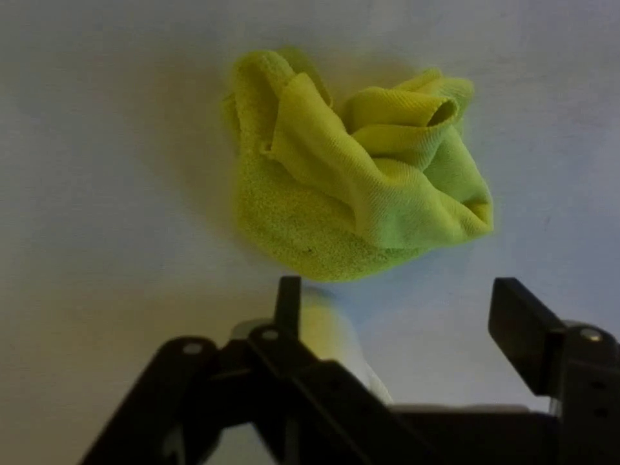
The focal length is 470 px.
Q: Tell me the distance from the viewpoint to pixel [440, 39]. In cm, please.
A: 31.2 cm
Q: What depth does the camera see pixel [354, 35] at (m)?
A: 0.314 m
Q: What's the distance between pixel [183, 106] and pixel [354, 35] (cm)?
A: 12.8 cm
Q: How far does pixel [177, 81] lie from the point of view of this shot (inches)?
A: 13.1 in
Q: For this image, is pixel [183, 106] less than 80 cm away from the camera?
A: Yes
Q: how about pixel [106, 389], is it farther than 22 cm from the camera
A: Yes
